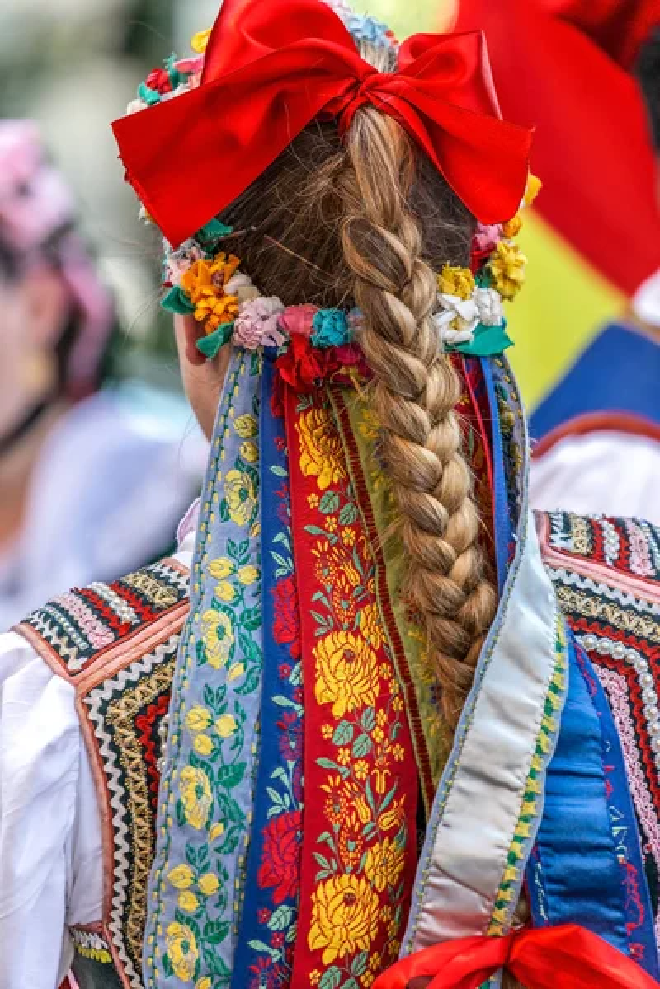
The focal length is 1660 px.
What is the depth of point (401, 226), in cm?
87.2
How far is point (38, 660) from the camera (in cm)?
89.2
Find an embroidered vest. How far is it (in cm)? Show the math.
Location: (119, 740)
Opposite edges: (116, 988), (122, 579)
Size in pixels = √((122 − 116)² + (988 − 579)²) = 409 px
Actual size ≈ 22.0 cm
Depth = focal length × actual size ÷ size in pixels = 1660 × 22.0 ÷ 409 = 89.3 cm
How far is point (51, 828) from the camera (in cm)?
86.4
